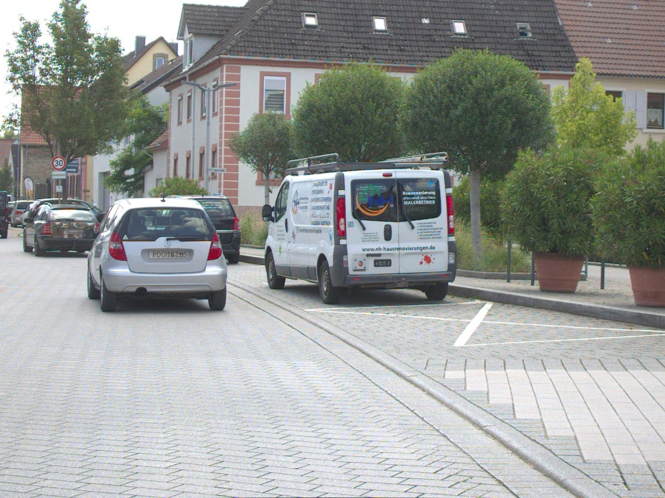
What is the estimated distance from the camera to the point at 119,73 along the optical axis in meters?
58.3

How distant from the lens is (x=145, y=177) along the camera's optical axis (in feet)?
248

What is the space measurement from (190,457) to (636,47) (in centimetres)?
5426

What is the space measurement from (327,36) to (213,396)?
47258mm

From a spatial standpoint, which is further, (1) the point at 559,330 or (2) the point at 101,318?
(2) the point at 101,318

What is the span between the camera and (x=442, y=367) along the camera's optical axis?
13743 mm

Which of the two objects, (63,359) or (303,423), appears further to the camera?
(63,359)

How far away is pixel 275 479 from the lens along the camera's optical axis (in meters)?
8.35

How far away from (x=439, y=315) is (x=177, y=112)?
6059 cm

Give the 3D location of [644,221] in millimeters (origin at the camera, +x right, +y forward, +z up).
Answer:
(3919, 17952, 344)

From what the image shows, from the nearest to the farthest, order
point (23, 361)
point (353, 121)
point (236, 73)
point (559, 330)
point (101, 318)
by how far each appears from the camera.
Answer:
point (23, 361)
point (559, 330)
point (101, 318)
point (353, 121)
point (236, 73)

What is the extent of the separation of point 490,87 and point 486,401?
1602cm

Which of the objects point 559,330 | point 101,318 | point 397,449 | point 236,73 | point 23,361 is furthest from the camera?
point 236,73

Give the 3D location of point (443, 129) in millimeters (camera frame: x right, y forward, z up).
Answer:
(2138, 27471, 2290)

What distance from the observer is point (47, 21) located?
5794 centimetres

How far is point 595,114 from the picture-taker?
45.8 m

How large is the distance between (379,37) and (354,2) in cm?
226

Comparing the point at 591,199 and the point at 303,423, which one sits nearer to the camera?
the point at 303,423

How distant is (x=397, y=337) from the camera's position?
54.5ft

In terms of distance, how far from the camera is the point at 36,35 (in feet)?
189

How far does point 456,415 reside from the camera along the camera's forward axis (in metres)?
10.8

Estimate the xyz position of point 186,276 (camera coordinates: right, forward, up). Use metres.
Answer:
(-1.98, 19.30, -0.36)

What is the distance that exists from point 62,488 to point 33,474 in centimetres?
58
